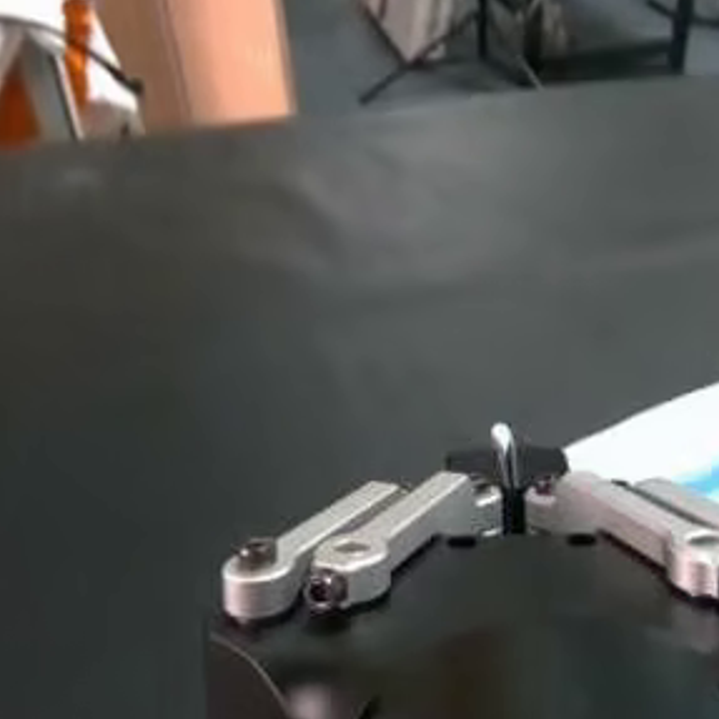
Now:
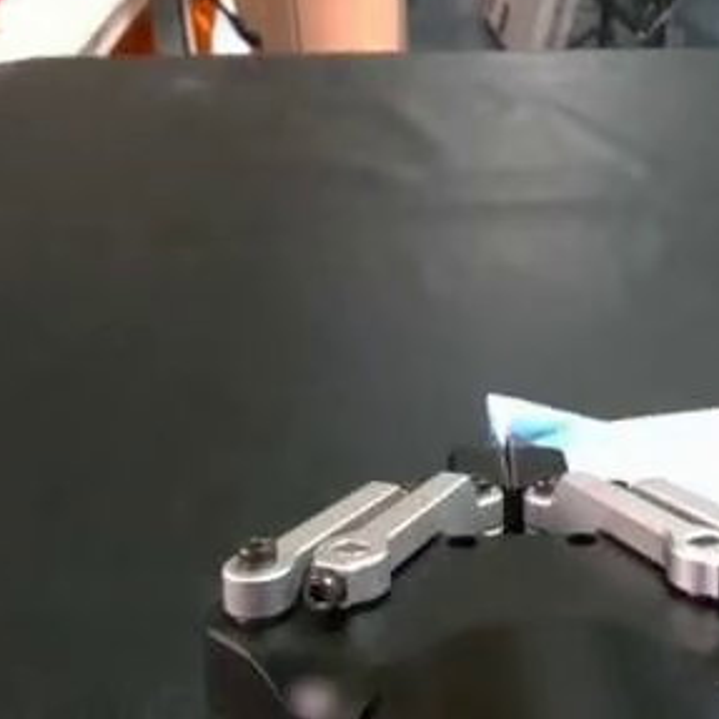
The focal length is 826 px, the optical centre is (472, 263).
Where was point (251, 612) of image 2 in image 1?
on the gripper
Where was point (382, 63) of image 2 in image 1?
[272, 133]
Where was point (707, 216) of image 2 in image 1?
[594, 277]
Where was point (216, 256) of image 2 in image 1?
[134, 376]
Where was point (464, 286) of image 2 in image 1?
[378, 381]
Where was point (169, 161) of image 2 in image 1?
[70, 270]
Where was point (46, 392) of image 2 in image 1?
out of view
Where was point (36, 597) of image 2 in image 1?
out of view
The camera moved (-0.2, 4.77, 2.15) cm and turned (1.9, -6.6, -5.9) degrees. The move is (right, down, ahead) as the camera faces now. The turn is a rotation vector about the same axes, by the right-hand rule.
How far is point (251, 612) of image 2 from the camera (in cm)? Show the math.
In image 1: it moves with the camera, so can't triangulate
Depth ~ 15.1 cm
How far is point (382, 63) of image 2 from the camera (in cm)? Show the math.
In image 1: (272, 133)
Lens distortion: small
Corrected for the turn = (272, 133) rotated by (-1.9, 6.6, 5.9) degrees = (384, 149)
Shift in y = 149 - 63 = 86 px
Pixels from centre = 149 - 263 = -114 px
Depth = (focal length * move down - pixels from centre * move ahead) / shift = (826 * 4.77 - (-114) * 2.15) / 86 = (3940.02 - (-245.1)) / 86 = 4185.12 / 86 = 48.7 cm
